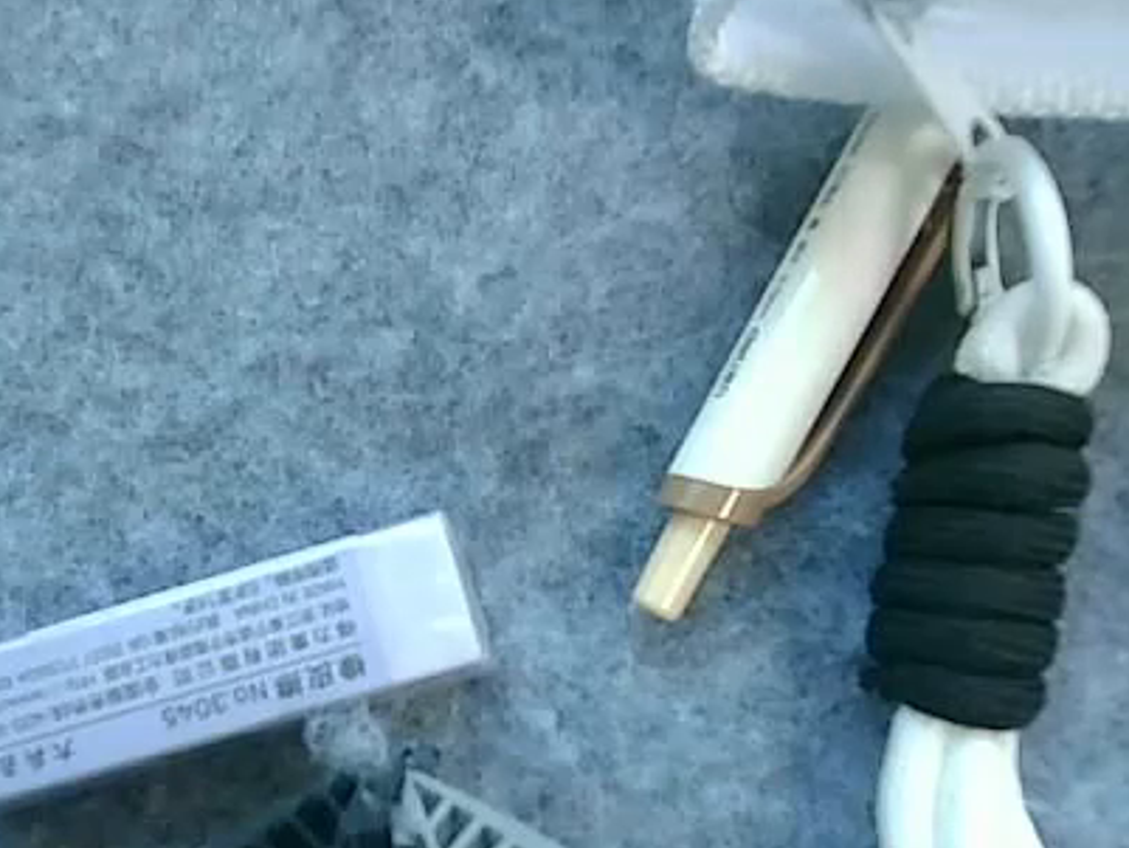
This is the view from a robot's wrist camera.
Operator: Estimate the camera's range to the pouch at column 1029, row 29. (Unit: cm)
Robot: Roughly 10.8 centimetres.
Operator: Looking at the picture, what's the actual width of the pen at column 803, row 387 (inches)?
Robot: 0.5 inches, roughly.
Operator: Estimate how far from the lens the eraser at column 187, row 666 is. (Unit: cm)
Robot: Depth: 12.3 centimetres.
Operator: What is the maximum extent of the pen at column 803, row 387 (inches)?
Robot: I'd put the pen at column 803, row 387 at 2.2 inches.
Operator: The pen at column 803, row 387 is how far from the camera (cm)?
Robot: The pen at column 803, row 387 sits about 12.6 centimetres away.
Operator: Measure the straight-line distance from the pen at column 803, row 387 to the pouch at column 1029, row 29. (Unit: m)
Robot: I'd say 0.035 metres.
